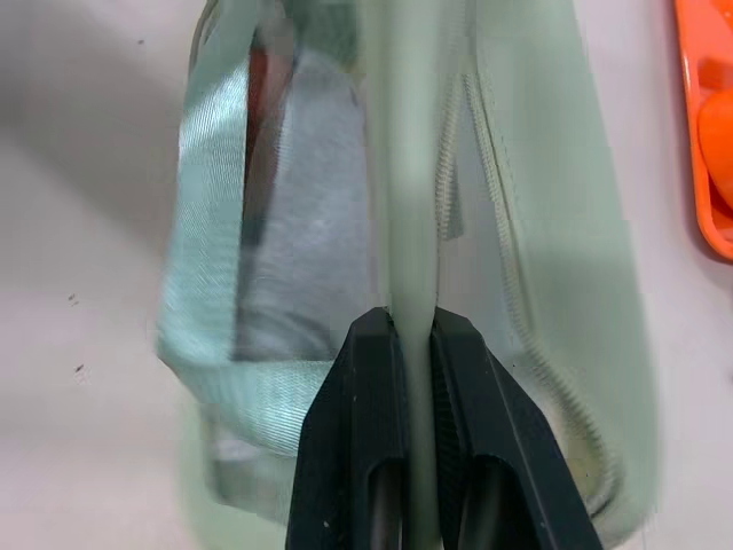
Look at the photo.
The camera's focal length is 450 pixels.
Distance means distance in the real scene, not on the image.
Can you measure pixel (376, 312) to pixel (564, 465)? A rough figure will do.

41mm

Can you measure pixel (425, 385) to pixel (434, 83)? A rough figure will do.

62mm

Can you measure pixel (696, 155) to pixel (375, 360)? A rough figure will do.

391mm

When you look at this picture and think about how far things are from the camera, which would you say is nearer, pixel (375, 360) or pixel (434, 83)?

pixel (375, 360)

Would pixel (696, 155) be farther from the viewpoint than pixel (376, 312)?

yes

I'm trying to tell which is farther from the camera, pixel (409, 117) or pixel (564, 465).

pixel (409, 117)

Checking: how far is pixel (425, 385) from my camera right now? A rough figure will do.

78mm

